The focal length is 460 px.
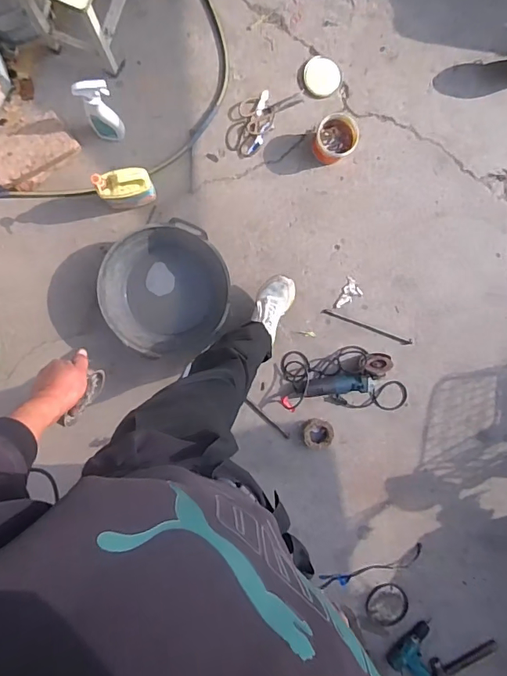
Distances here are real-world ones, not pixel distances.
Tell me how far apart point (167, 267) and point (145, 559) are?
3.944 feet

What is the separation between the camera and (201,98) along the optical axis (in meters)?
1.40

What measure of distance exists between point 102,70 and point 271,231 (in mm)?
695

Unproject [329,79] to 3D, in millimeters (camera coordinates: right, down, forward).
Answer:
(238, -805, 1419)

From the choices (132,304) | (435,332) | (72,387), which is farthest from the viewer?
(435,332)

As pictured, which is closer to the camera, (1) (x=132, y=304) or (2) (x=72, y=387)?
(2) (x=72, y=387)

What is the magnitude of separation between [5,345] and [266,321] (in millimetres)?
791

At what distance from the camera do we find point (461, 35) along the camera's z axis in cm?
151.4

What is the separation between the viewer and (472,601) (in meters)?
1.62

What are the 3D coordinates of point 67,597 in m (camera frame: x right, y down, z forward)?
(-0.085, 0.119, 0.209)

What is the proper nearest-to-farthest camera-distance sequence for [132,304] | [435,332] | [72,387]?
[72,387] < [132,304] < [435,332]

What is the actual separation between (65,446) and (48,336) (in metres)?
0.34

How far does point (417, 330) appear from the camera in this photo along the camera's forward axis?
1529 millimetres

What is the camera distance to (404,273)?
1.52 meters

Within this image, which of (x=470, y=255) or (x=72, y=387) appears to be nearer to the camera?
(x=72, y=387)

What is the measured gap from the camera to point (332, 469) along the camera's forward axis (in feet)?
5.05

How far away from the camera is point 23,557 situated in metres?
0.21

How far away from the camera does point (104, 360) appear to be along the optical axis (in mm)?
1425

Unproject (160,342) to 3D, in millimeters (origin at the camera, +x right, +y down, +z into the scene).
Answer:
(-288, 13, 1415)

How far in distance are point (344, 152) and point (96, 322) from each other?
3.015 ft

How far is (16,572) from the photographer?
0.20 meters

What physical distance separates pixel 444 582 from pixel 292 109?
1675 millimetres
